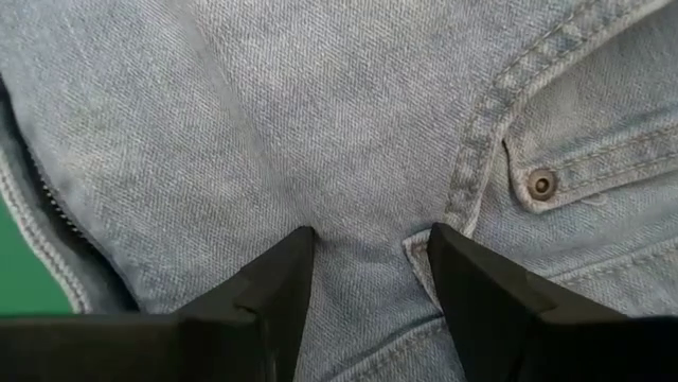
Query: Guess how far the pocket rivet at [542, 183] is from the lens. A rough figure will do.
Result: 0.11 m
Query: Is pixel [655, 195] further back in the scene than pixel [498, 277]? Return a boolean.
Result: true
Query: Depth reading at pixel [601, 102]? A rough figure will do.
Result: 0.11 m
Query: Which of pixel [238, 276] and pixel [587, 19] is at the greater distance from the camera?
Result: pixel [587, 19]
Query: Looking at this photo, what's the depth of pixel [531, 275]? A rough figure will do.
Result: 0.07 m
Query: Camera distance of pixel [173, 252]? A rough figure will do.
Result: 0.10 m
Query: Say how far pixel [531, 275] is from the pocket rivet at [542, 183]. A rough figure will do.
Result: 0.05 m
